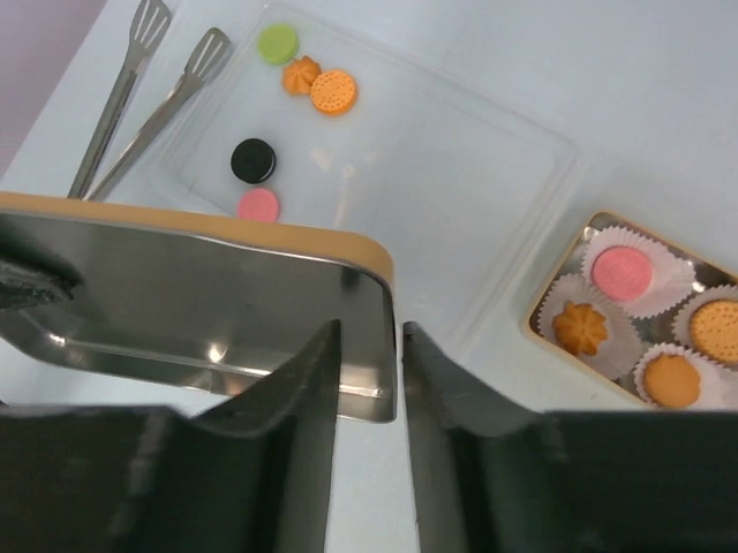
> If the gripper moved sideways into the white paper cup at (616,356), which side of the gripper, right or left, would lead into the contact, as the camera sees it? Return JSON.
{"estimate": "right"}
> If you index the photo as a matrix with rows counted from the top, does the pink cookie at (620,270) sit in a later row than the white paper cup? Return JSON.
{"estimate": "no"}
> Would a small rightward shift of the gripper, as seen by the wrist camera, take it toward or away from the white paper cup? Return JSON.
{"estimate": "toward"}
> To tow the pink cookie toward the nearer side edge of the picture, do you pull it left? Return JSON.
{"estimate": "no"}
